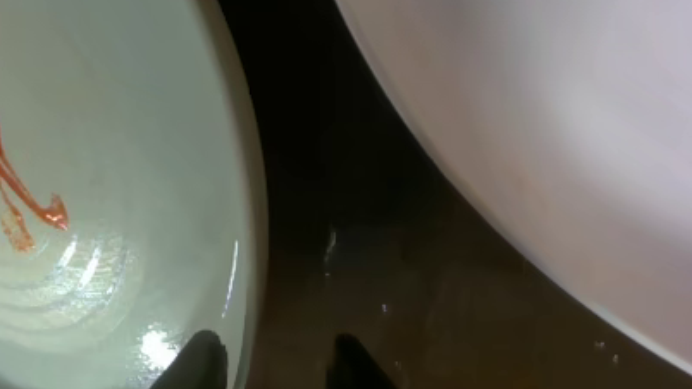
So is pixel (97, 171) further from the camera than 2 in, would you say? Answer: Yes
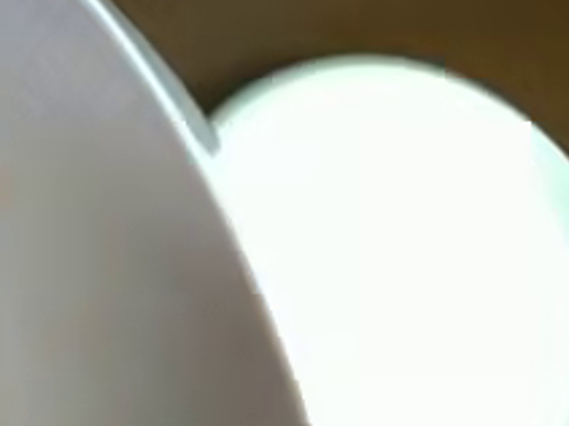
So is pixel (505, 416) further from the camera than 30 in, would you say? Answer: No
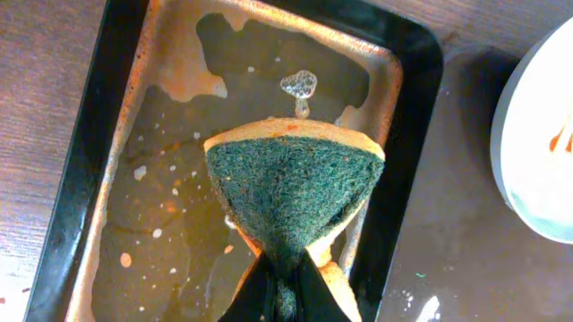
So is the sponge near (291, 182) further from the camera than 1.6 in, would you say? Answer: Yes
